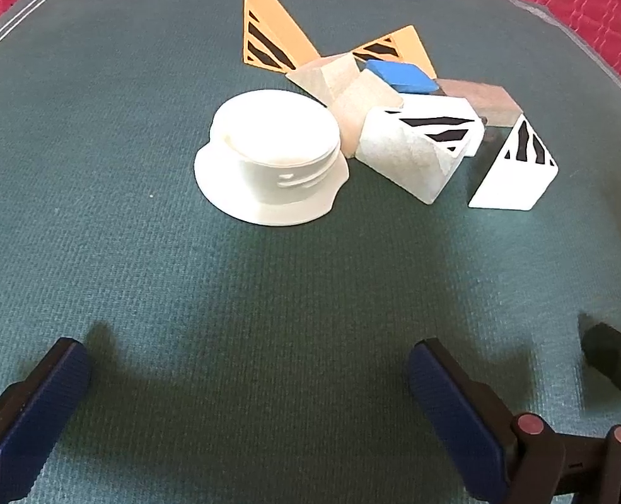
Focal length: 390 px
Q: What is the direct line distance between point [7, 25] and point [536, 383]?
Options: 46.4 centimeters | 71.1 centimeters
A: 46.4 centimeters
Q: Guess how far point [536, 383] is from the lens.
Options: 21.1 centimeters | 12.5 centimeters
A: 12.5 centimeters
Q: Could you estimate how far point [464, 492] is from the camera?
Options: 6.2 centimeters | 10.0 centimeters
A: 10.0 centimeters
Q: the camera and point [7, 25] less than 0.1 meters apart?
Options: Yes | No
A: No
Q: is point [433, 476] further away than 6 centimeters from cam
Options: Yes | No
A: Yes
